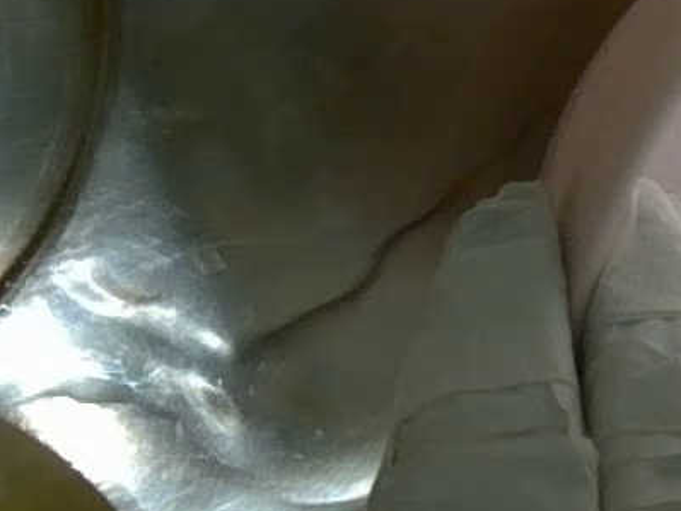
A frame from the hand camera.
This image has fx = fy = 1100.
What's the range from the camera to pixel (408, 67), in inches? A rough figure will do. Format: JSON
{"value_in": 6}
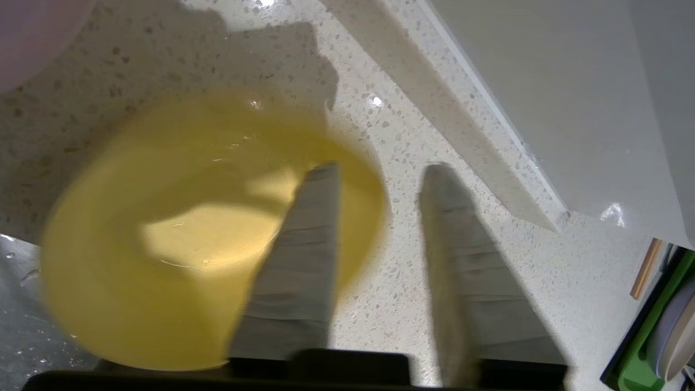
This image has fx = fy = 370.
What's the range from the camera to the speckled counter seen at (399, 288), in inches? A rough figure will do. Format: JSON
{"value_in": 11}
